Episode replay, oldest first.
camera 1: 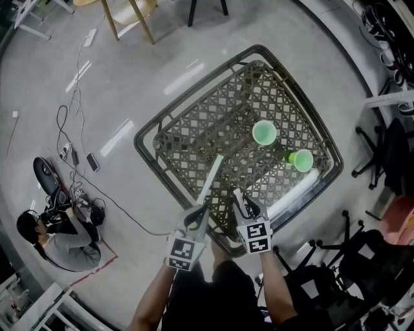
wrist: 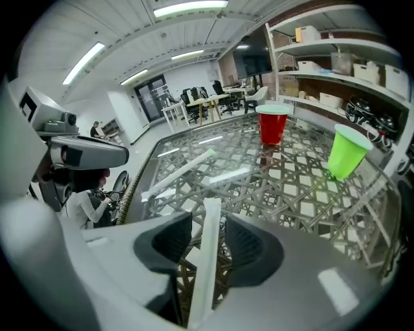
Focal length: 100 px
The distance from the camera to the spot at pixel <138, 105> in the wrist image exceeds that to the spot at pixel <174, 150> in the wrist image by 418 centimeters.
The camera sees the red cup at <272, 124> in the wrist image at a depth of 17 centimeters.
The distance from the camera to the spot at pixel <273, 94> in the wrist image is 201 centimeters.
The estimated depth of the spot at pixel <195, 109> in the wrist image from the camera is 300 centimeters.
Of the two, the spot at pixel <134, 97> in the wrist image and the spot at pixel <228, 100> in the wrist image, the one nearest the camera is the spot at pixel <228, 100> in the wrist image.
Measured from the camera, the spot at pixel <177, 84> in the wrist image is 414 centimeters away.
